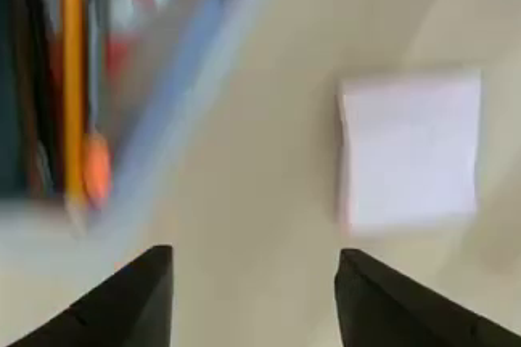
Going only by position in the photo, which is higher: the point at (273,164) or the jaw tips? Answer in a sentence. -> The point at (273,164) is higher in the photo.
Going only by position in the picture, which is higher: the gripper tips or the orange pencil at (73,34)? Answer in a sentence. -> The orange pencil at (73,34) is higher in the picture.
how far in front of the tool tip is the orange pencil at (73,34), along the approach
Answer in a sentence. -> The remaining forward travel before the fingers are even with the orange pencil at (73,34) is 12.4 centimeters.
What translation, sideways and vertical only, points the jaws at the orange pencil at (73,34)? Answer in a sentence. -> Depth aside, aligning with the orange pencil at (73,34) needs a move of 6.6 centimeters left and 4.0 centimeters up.
